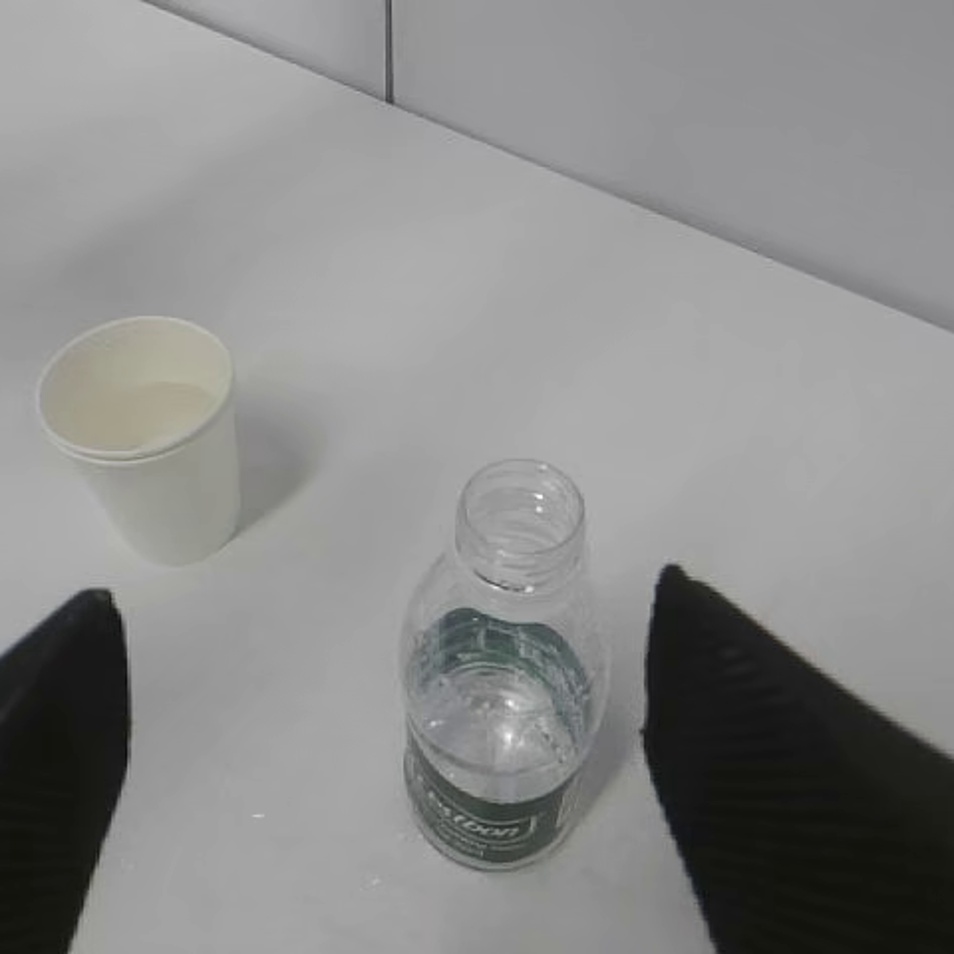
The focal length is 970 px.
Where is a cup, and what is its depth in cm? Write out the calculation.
Position in the image: (138, 392)
Opposite edges: (132, 319), (144, 555)
Size in the image = √((144 − 132)² + (555 − 319)²) = 236 px
True size ≈ 10.0 cm
Distance = focal length × true size ÷ size in the image = 970 × 10.0 ÷ 236 = 41.1 cm
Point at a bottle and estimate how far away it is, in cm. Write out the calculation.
Position in the image: (503, 656)
Opposite edges: (402, 668), (607, 661)
Size in the image = √((607 − 402)² + (668 − 661)²) = 205 px
True size ≈ 5.6 cm
Distance = focal length × true size ÷ size in the image = 970 × 5.6 ÷ 205 = 26.5 cm
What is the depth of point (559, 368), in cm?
49.8
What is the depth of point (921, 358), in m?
0.493
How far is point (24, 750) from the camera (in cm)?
9.0
